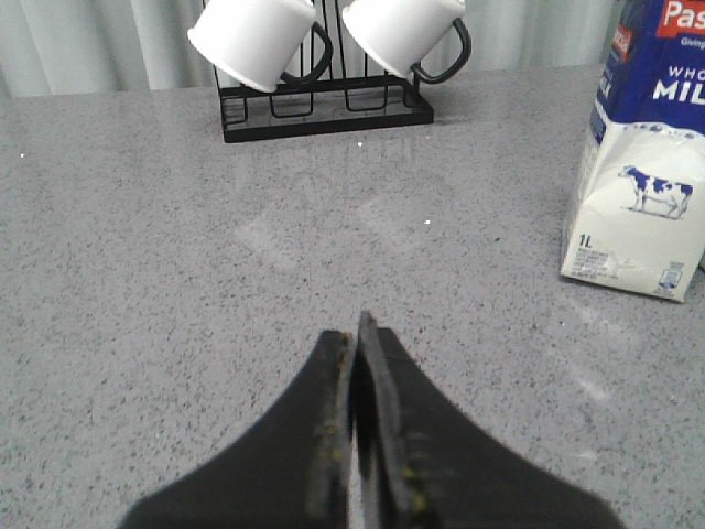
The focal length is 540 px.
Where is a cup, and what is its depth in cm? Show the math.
Position in the image: (250, 39)
Opposite edges: (194, 46), (332, 46)
Size in pixels = 332 - 194 = 138 px
True size: about 12.9 cm
Depth = focal length * true size / size in pixels = 540 * 12.9 / 138 = 50.5 cm
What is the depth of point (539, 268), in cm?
38.1
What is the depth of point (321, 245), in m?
0.405
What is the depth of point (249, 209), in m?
0.449
